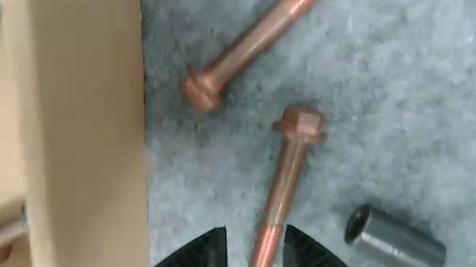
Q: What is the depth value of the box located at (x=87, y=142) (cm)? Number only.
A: 11.3
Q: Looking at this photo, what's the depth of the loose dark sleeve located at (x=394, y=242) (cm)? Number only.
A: 14.2
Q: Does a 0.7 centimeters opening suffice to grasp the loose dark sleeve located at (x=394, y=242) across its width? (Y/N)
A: N.
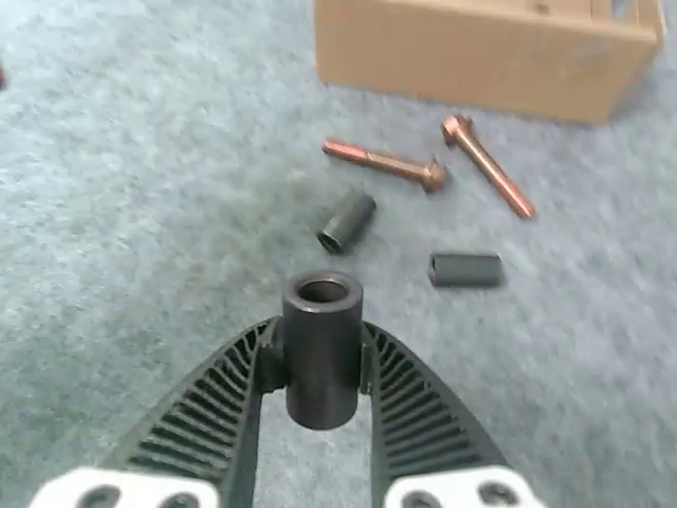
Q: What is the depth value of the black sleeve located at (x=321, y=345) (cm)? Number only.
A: 11.1
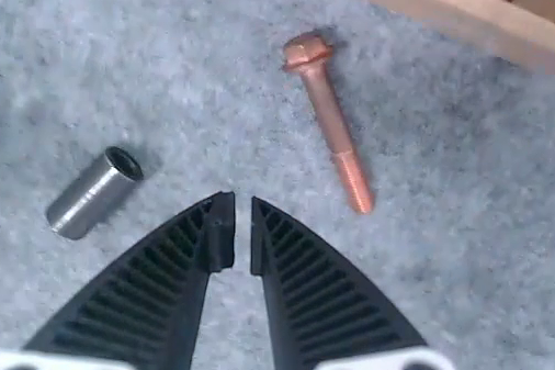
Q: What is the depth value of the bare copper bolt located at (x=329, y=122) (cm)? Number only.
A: 18.6
